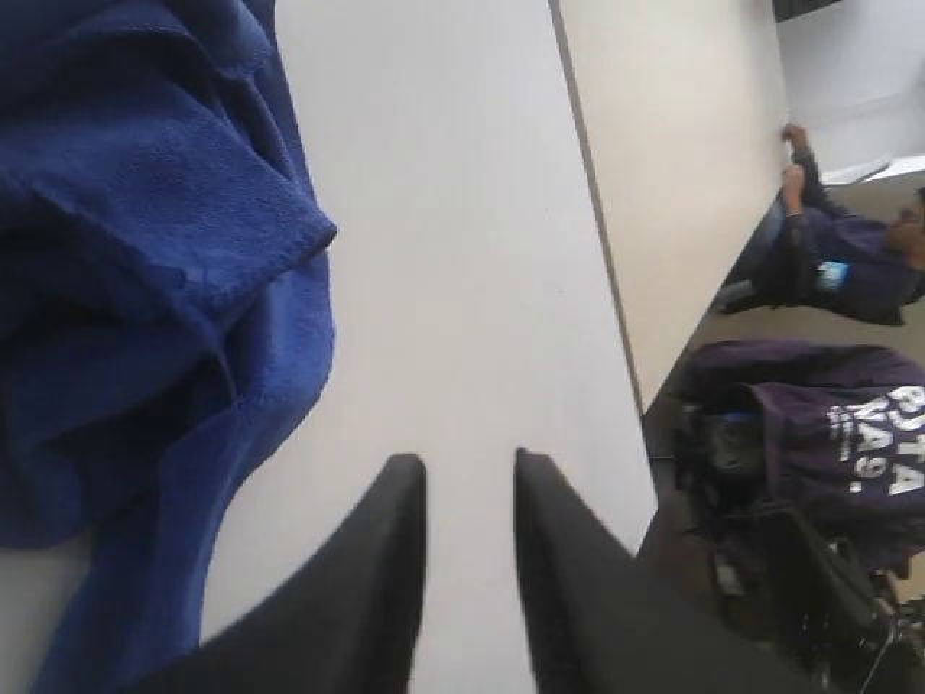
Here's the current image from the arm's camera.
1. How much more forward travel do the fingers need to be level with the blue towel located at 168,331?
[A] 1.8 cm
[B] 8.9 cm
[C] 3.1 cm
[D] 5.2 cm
B
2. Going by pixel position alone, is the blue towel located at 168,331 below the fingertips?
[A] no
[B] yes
A
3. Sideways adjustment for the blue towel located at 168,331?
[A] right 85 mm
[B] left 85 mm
B
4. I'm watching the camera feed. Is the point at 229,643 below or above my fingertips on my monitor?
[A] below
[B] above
A
